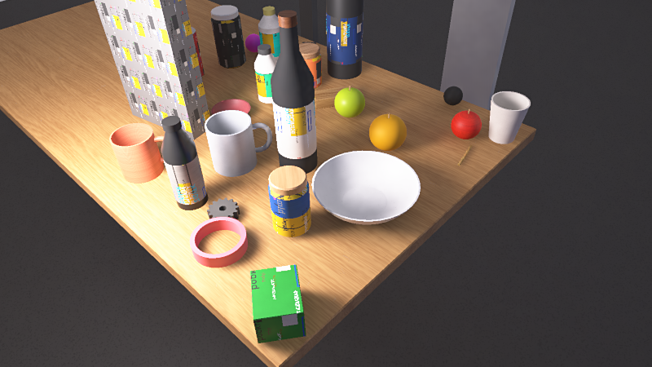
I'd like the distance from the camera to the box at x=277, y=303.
25.5 inches.
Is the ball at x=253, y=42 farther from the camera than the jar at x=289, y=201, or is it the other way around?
The ball.
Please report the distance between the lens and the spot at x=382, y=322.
67.7 inches.
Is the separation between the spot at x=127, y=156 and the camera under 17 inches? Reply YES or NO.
NO.
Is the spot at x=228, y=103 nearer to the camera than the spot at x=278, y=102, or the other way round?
The spot at x=278, y=102.
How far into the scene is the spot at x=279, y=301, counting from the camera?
25.6 inches.
